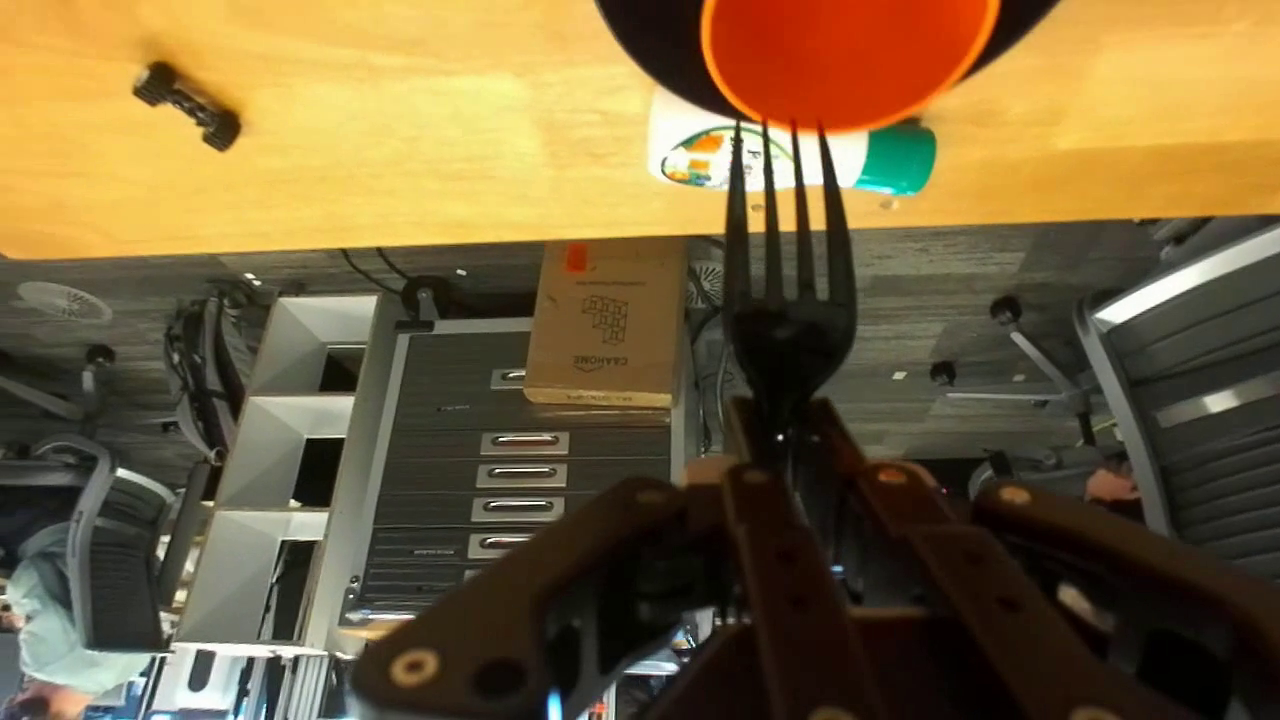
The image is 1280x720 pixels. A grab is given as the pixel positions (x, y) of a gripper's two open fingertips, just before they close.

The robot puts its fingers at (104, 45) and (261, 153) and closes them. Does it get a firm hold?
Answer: Yes

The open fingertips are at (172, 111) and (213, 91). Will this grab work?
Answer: Yes

